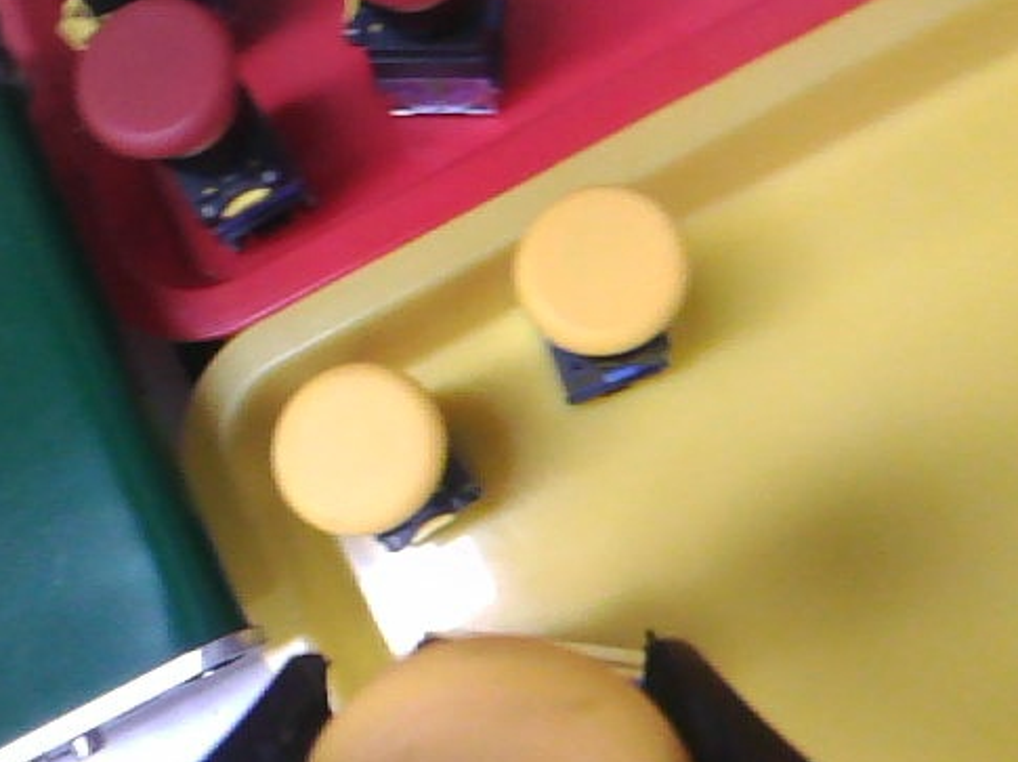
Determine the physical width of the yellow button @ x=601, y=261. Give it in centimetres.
3.7 centimetres.
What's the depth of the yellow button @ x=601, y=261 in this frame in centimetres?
22.4 centimetres.
